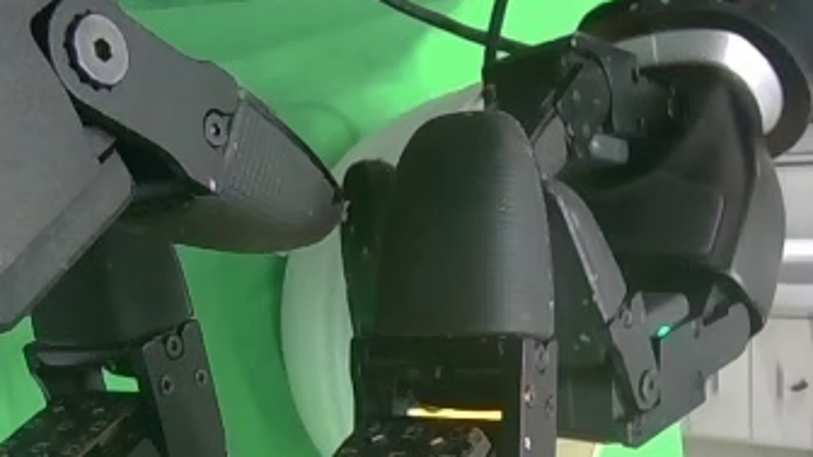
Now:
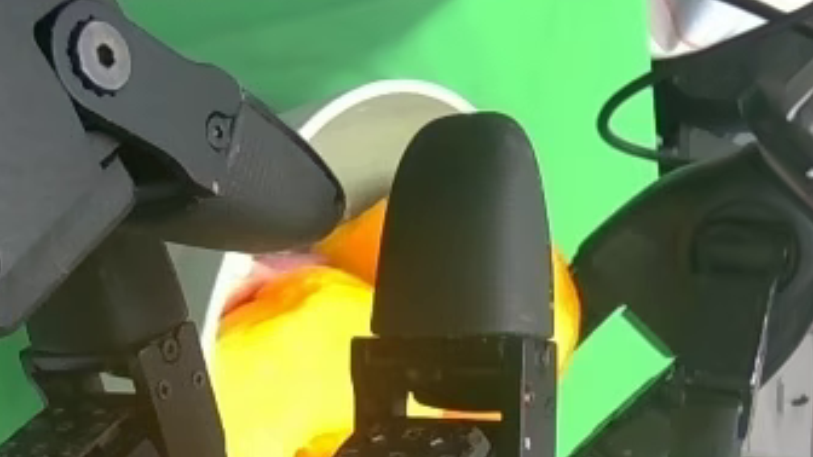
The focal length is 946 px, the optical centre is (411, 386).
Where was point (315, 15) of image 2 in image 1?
[319, 38]
